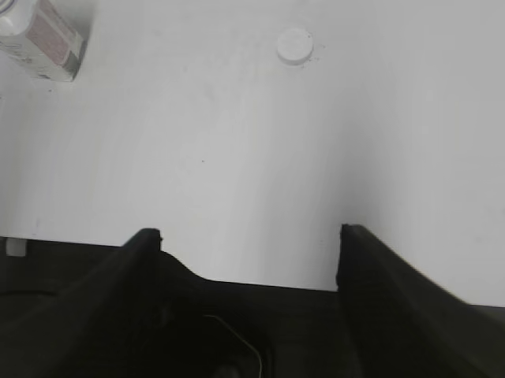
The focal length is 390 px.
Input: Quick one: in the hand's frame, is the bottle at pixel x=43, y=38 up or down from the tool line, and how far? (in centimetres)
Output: up by 3.8 centimetres
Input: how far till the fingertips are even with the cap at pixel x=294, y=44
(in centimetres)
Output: 34.1 centimetres
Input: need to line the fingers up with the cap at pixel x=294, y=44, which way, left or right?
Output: right
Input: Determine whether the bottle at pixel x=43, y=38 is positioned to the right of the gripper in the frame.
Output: no
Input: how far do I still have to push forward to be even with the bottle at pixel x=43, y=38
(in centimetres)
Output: 30.0 centimetres
